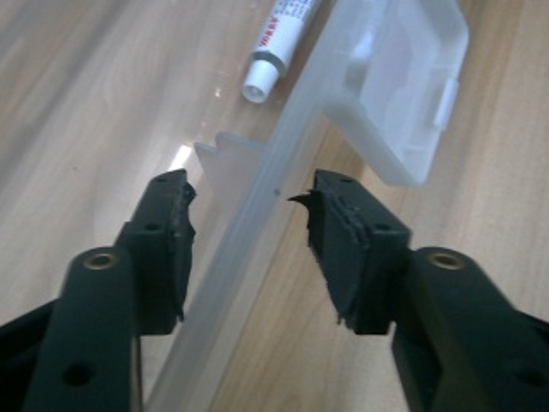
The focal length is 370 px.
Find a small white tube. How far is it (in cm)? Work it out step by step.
Position in the image: (280, 43)
Endpoints: (258, 38), (291, 54)
Size in pixels = √((291 - 258)² + (54 - 38)²) = 37 px
Real size ≈ 1.9 cm
Depth = focal length × real size / size in pixels = 370 × 1.9 / 37 = 19.0 cm
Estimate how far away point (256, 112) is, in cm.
19.8
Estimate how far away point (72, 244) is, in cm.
18.5
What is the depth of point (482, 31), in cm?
19.7
